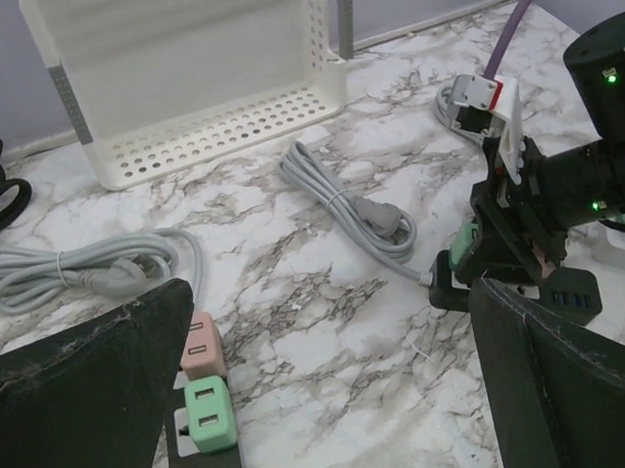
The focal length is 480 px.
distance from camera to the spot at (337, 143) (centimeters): 57.2
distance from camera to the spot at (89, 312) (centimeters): 44.0
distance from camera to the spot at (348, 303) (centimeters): 45.2
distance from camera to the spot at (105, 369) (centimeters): 9.9
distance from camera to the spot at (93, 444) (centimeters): 9.5
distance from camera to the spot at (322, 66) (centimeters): 58.4
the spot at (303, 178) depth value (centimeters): 52.0
